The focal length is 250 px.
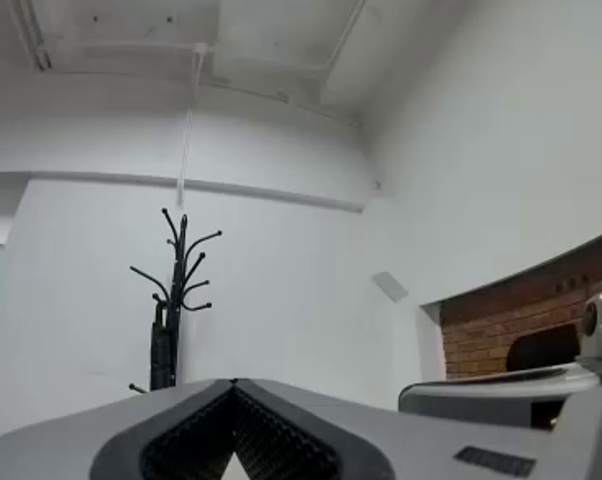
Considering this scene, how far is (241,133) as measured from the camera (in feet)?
6.052

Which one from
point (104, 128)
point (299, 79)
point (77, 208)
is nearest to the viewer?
point (77, 208)

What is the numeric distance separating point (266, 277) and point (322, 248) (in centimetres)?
46.7

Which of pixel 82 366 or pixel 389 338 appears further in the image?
pixel 389 338

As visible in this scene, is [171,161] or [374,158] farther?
[374,158]

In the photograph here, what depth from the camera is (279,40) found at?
1.858 meters

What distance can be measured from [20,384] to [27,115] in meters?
2.155

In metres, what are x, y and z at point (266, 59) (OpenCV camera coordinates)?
(-0.214, -1.539, 1.856)

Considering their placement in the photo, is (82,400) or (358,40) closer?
(82,400)

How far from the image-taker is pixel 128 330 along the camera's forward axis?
3.287ft

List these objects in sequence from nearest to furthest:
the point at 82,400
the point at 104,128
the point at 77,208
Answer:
the point at 82,400
the point at 77,208
the point at 104,128

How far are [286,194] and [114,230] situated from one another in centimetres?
117.2

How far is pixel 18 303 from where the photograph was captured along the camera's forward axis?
770mm

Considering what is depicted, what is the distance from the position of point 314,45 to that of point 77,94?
85.12 inches

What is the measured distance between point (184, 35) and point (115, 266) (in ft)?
6.962

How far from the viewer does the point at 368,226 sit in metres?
1.980

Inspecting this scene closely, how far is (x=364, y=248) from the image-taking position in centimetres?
187.5

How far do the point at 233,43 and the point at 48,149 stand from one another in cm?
171.8

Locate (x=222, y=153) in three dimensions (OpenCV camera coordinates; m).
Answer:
(-0.547, -0.642, 1.682)

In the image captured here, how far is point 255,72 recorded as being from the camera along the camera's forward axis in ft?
6.714

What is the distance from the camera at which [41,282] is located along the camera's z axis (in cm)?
88.0

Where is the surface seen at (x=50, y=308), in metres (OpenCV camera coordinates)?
(-1.309, 0.371, 0.853)

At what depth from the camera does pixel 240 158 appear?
1724 millimetres
